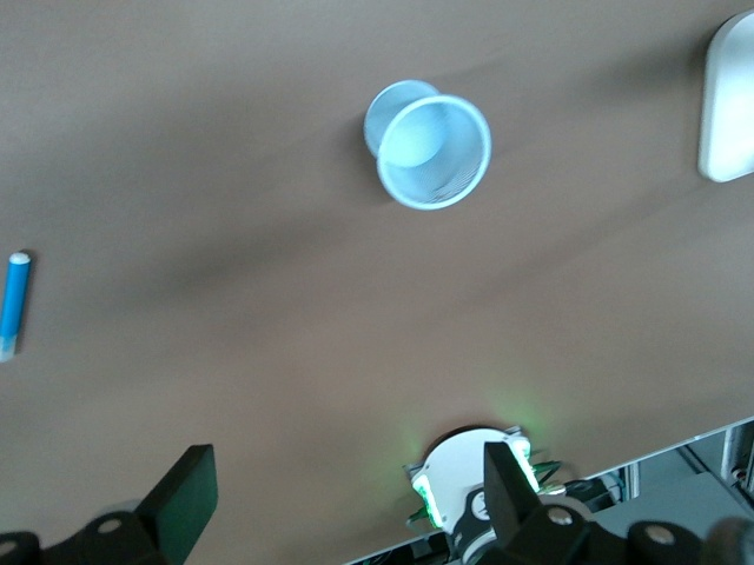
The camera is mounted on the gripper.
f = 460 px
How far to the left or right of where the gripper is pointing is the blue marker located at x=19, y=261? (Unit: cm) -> left 32.5
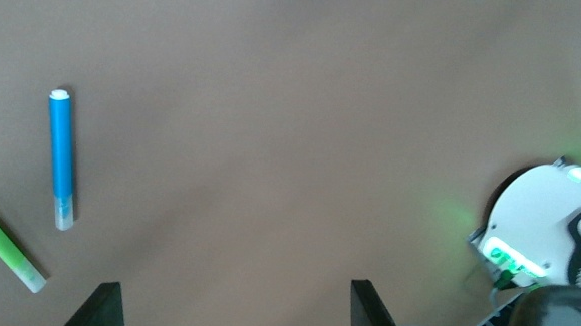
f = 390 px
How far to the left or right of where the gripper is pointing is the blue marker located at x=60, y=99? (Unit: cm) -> left 15.3
